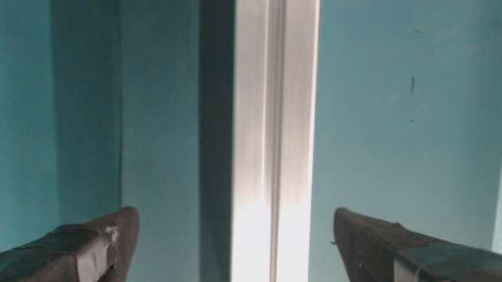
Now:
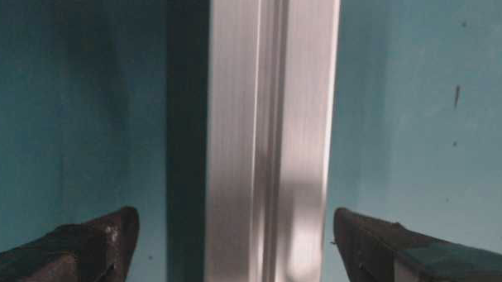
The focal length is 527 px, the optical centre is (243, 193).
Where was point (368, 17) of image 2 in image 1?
[349, 30]
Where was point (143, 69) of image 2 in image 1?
[189, 68]
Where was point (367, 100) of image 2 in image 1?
[350, 89]
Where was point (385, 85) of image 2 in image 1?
[363, 78]
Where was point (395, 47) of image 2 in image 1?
[369, 51]
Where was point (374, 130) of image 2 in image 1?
[355, 111]
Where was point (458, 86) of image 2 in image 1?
[415, 78]
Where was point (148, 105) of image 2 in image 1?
[192, 94]
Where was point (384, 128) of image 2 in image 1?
[362, 110]
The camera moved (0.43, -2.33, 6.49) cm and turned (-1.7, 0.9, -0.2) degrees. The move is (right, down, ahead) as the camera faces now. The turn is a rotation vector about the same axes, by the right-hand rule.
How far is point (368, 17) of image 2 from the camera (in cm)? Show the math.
Same point in image 1: (349, 30)
Lens distortion: small
With the camera's turn undone = (349, 30) rotated by (1.7, -0.9, 0.2) degrees = (342, 14)
Shift in x = 342 - 368 = -26 px
Pixels from centre = 342 - 243 = 99 px
Depth = (focal length * move right - pixels from centre * move ahead) / shift = (527 * 0.43 - 99 * 6.49) / (-26) = (226.61 - 642.51) / (-26) = -415.9 / (-26) = 16.0 cm
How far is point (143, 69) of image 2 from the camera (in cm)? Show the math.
Same point in image 1: (189, 68)
Lens distortion: small
With the camera's turn undone = (189, 68) rotated by (1.7, -0.9, 0.2) degrees = (181, 51)
Shift in x = 181 - 143 = 38 px
Pixels from centre = 181 - 243 = -62 px
Depth = (focal length * move right - pixels from centre * move ahead) / shift = (527 * 0.43 - (-62) * 6.49) / 38 = (226.61 - (-402.38)) / 38 = 628.99 / 38 = 16.6 cm
